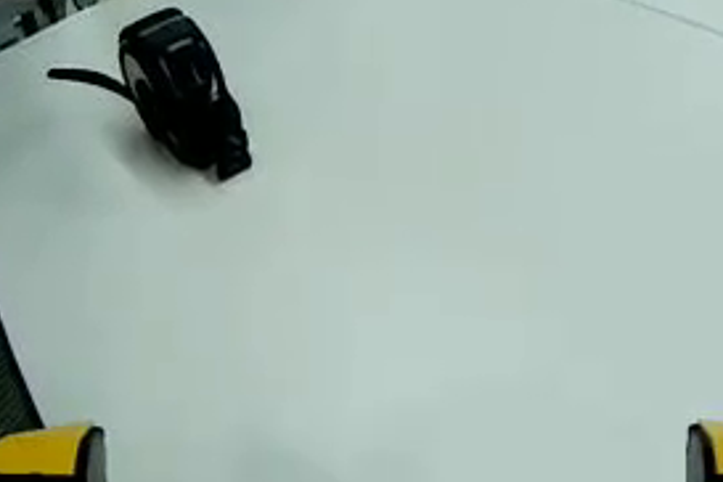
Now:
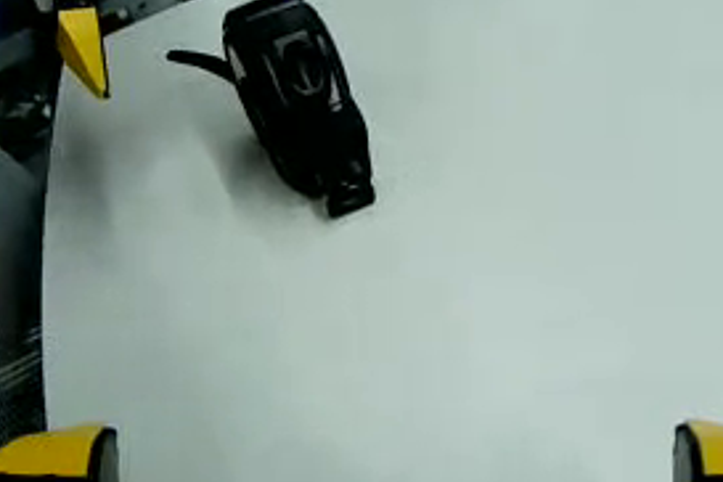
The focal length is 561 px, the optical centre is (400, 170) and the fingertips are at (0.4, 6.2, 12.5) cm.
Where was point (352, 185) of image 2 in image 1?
[233, 155]
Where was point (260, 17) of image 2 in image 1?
[153, 30]
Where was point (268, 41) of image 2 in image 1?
[163, 48]
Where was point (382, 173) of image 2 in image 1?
[256, 145]
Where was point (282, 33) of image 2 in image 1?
[172, 41]
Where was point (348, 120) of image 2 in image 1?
[224, 106]
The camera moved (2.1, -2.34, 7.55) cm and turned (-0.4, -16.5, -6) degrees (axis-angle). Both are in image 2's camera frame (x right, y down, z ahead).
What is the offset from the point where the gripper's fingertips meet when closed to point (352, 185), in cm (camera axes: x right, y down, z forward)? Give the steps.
In image 1: (233, 155)
Lens distortion: too large to triangulate
Depth ≈ 25.6 cm
Right of the camera = (x - centre x) · depth / focal length = (352 - 400) · 25.6 / 561 = -2.2 cm
Down from the camera = (y - centre y) · depth / focal length = (185 - 170) · 25.6 / 561 = 0.7 cm
Offset = (right, down, depth) - fingertips = (-2.2, 0.7, 25.6) - (0.4, 6.2, 12.5) = (-2.6, -5.5, 13.1) cm
Would the fingertips close on that exact spot? no
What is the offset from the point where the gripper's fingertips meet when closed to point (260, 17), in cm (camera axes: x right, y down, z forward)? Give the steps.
In image 1: (153, 30)
Lens distortion: too large to triangulate
Depth ≈ 25.0 cm
Right of the camera ≈ -6.5 cm
Down from the camera ≈ -7.2 cm
Offset = (right, down, depth) - fingertips = (-6.5, -7.2, 25.0) - (0.4, 6.2, 12.5) = (-6.9, -13.4, 12.5) cm
Would the fingertips close on that exact spot? no
